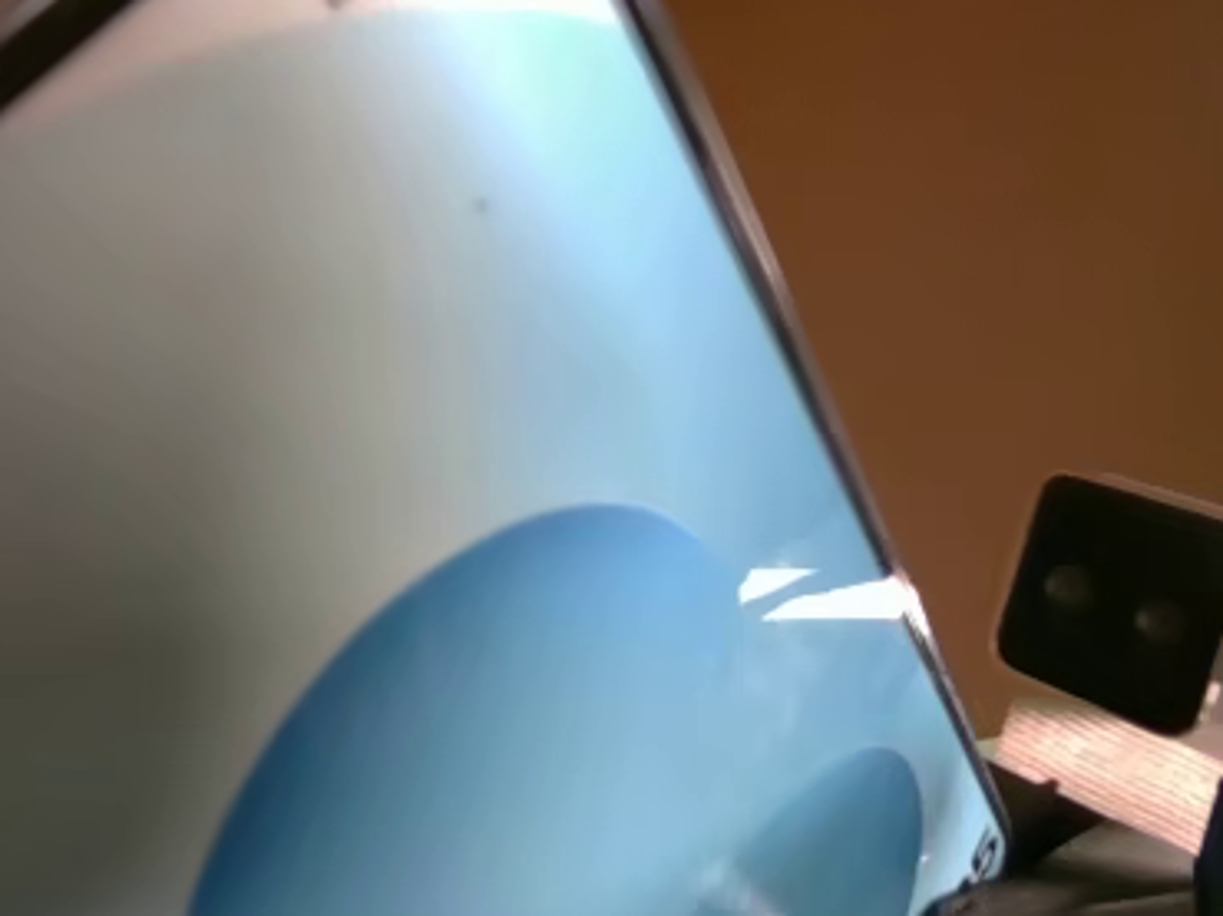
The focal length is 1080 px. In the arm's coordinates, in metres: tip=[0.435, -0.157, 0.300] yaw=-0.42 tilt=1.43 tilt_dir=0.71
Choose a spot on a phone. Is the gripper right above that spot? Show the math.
Phone: at (322, 682)
Where the gripper would land: (742, 828)
Offset right in the picture ≈ -0.047 m
Offset up in the picture ≈ -0.006 m, ignoring height (the point only appears above the landing spot because of the viewpoint)
Picture right, in the arm's axes = (cos(yaw), sin(yaw)) = (cos(-0.42), sin(-0.42)) = (0.913, -0.408)
Picture up, in the arm's axes = (-sin(yaw), cos(yaw)) = (0.408, 0.913)
Move = offset right × picture right + offset up × picture up = -0.047 × (0.913, -0.408) + (-0.006) × (0.408, 0.913) = (-0.045, 0.014) m
Goal = tip + move = (0.435, -0.157) + (-0.045, 0.014) = (0.390, -0.143) m
Distance to move = √((-0.045)² + 0.014²) = 0.047 m
Lined up (within 0.02 m)? 0.047 ≥ 0.02, so no
